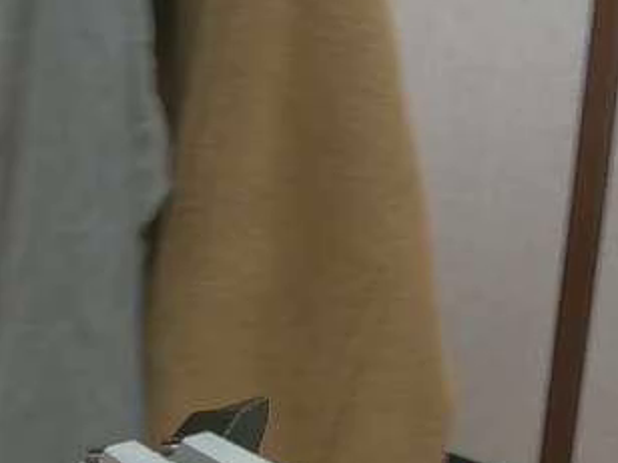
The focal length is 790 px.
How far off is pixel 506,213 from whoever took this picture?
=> Roughly 1.84 m
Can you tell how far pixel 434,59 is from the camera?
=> Roughly 1.90 m
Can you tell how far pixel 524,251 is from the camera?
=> Roughly 1.83 m
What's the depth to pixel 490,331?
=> Roughly 1.90 m
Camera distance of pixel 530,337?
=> Roughly 1.85 m
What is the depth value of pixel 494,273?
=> Roughly 1.88 m
